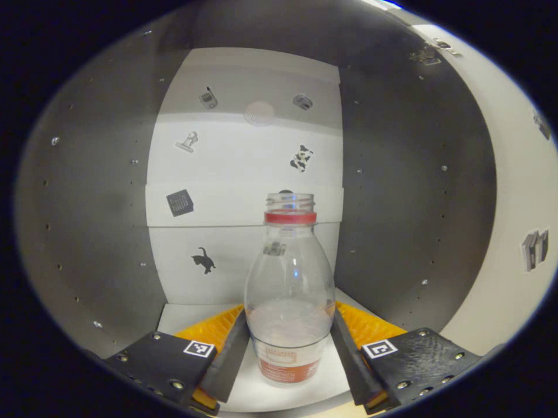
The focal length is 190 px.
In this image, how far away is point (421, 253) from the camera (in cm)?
18.9

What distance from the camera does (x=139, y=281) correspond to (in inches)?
7.47

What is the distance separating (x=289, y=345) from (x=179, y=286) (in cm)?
28.6

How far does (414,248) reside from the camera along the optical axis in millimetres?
202

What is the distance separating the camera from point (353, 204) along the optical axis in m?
0.337

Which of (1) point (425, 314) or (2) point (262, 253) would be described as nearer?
(2) point (262, 253)

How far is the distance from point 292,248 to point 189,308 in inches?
12.46

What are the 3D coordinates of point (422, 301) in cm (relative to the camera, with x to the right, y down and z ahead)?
(19.6, 14.6, 16.8)

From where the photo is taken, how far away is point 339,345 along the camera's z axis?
79 millimetres

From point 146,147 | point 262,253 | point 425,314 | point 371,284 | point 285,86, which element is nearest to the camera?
point 262,253

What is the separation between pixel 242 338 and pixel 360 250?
281 millimetres

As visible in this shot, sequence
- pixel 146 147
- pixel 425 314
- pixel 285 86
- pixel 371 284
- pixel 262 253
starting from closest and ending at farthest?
pixel 262 253
pixel 425 314
pixel 146 147
pixel 371 284
pixel 285 86

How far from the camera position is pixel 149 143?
9.50 inches

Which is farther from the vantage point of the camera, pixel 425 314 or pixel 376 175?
pixel 376 175

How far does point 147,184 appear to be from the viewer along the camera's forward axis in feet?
0.831

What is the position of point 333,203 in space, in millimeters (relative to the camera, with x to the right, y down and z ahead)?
(108, -13, 359)

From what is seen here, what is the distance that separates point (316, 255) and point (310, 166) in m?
0.273

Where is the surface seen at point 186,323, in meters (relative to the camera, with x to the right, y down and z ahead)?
(-0.161, 0.218, 0.228)

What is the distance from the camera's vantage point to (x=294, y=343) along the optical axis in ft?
0.284

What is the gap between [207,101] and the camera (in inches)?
10.81

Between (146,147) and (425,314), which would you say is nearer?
(425,314)

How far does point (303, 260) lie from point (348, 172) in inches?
12.03

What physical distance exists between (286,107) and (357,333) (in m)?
0.399
